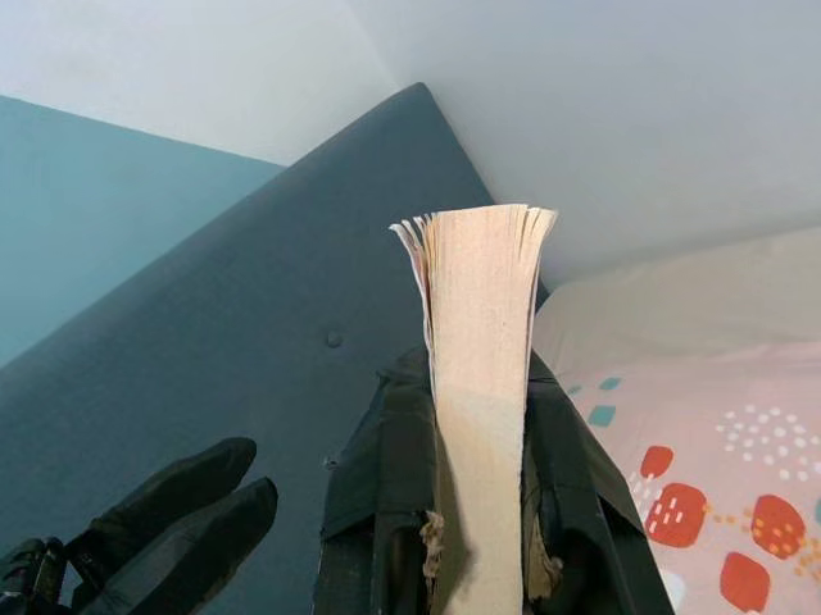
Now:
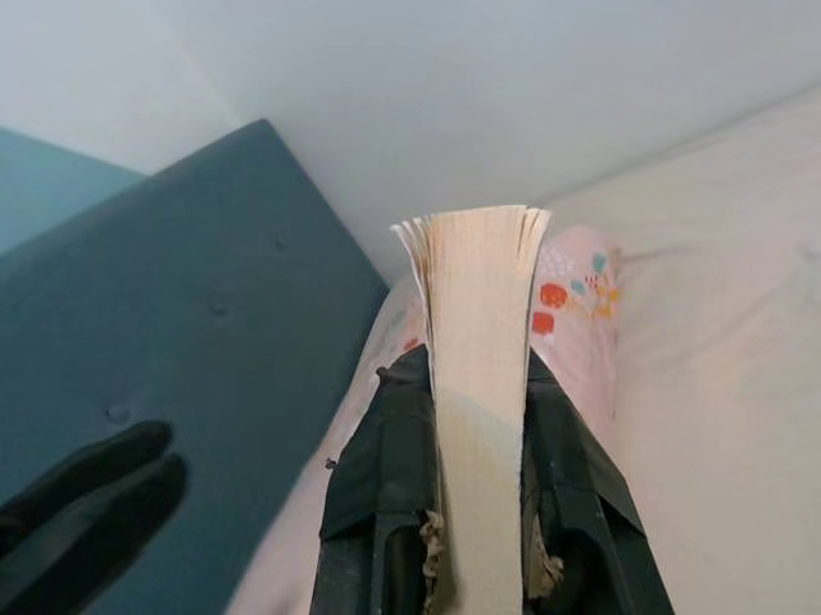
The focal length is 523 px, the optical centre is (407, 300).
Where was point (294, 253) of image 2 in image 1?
hidden
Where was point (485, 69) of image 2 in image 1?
[735, 30]
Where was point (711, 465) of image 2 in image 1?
out of view
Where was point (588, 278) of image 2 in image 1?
out of view
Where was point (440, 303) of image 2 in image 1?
moved
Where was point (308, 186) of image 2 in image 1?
[462, 167]
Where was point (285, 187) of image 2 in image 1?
[432, 173]
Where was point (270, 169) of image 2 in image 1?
[416, 151]
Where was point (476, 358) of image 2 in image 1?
moved
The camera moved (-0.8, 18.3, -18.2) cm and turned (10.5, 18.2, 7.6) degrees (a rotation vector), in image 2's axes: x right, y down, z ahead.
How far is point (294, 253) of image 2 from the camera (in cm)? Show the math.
In image 1: hidden, so can't triangulate
Estimated depth ≈ 95.8 cm
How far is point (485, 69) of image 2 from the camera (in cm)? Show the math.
In image 1: (735, 30)
Lens distortion: small
Without the rotation = (735, 30) rotated by (-10.5, -18.2, -7.6) degrees = (498, 142)
Shift in y = 142 - 69 = 73 px
Pixels from centre = 142 - 300 = -158 px
Depth = (focal length × move down - pixels from centre × move ahead) / shift = (523 × 18.3 - (-158) × (-18.2)) / 73 = (9570.9 - 2875.6) / 73 = 6695.3 / 73 = 91.7 cm
